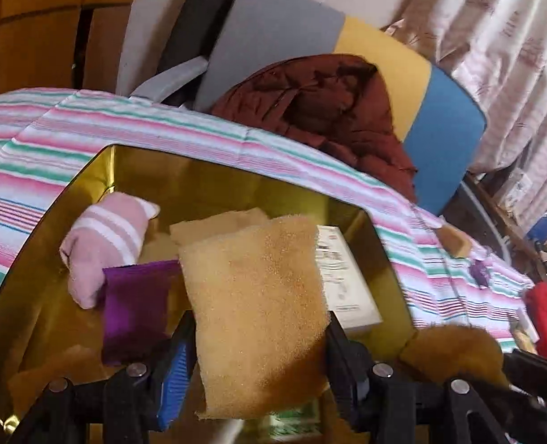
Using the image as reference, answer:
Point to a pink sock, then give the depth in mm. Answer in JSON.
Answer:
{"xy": [108, 244], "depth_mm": 151}

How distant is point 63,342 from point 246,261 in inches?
5.56

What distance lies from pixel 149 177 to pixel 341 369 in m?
0.24

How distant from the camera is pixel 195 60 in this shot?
0.79 metres

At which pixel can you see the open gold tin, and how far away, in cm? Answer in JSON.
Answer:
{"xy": [41, 253], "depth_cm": 13.6}

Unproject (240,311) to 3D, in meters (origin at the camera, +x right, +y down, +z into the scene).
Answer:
(-0.013, 0.035, 0.103)

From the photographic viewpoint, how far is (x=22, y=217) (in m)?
0.18

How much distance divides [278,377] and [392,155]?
800 mm

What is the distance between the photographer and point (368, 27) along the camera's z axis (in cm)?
76.8

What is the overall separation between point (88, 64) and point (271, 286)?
3.755 feet

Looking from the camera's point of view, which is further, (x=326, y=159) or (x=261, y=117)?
(x=261, y=117)

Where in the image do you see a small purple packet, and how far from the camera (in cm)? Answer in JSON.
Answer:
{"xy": [480, 273], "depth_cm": 40.7}

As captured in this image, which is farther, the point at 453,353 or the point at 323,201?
the point at 323,201

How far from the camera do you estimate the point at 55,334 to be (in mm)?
130

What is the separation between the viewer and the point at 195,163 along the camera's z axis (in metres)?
0.24

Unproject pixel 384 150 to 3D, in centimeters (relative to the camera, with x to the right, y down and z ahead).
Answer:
(32.5, -21.4, 74.8)

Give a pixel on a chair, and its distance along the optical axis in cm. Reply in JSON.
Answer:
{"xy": [422, 96], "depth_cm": 85.9}

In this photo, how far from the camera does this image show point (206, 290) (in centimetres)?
10.5

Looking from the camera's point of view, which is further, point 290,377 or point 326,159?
point 326,159

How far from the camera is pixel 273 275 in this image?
0.365 feet

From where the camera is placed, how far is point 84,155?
0.880ft
